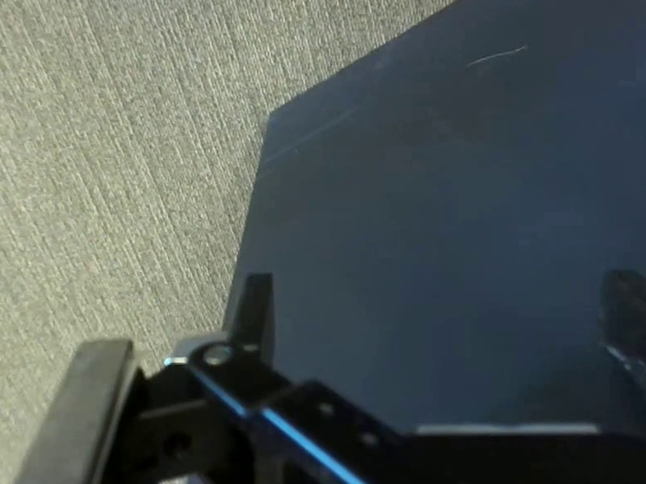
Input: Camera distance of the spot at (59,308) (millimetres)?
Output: ~971 millimetres
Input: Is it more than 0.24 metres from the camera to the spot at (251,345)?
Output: no
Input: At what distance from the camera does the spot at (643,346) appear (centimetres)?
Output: ~14 centimetres
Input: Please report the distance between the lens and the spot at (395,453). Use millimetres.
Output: ~85 millimetres
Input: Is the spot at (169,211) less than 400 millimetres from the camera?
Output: no
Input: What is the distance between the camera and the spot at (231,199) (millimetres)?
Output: ~880 millimetres
